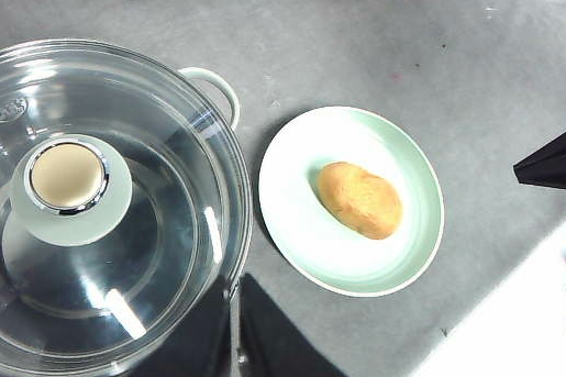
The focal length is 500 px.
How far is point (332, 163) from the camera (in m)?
0.555
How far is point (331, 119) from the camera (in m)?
0.560
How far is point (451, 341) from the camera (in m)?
0.513
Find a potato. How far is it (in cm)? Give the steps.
Location: (363, 199)
Opposite edges: (318, 179), (400, 220)
Size in pixels = sqrt((400 - 318)**2 + (220 - 179)**2) = 92 px
Real size ~ 9.0 cm
Distance from the camera = focal length * real size / size in pixels = 500 * 9.0 / 92 = 48.9 cm
